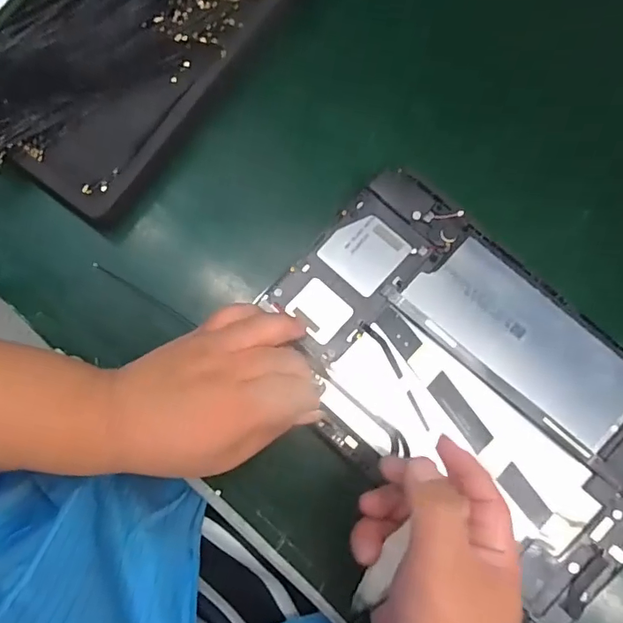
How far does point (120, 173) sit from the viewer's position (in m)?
0.320

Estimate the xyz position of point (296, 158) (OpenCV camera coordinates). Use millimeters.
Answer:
(-13, -110, 366)

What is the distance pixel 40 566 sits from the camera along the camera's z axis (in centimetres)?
19.6

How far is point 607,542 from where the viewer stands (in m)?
0.280

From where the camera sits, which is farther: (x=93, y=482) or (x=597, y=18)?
(x=597, y=18)

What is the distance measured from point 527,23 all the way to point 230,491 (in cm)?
64.6

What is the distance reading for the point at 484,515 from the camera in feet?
0.739

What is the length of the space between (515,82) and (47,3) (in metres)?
0.544

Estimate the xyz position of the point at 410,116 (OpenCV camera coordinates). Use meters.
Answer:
(0.129, -0.262, 0.710)

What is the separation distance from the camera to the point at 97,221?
0.307m

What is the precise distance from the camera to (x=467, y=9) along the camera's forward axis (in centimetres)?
66.6

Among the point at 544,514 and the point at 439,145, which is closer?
the point at 544,514

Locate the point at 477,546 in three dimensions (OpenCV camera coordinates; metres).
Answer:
(0.069, 0.101, 0.216)

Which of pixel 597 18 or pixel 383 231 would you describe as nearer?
pixel 383 231

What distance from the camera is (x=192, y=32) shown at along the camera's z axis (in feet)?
1.108

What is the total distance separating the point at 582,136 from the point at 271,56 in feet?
1.430

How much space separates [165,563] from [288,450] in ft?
0.315

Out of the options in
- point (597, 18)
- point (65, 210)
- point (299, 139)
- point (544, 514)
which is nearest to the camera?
point (544, 514)

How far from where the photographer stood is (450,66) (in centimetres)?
68.6

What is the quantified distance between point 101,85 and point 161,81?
41 mm

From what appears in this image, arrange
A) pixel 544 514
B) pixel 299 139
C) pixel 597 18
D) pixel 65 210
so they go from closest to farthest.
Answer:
1. pixel 544 514
2. pixel 65 210
3. pixel 299 139
4. pixel 597 18

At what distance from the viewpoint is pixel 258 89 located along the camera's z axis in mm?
345

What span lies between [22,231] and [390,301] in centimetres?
24.6
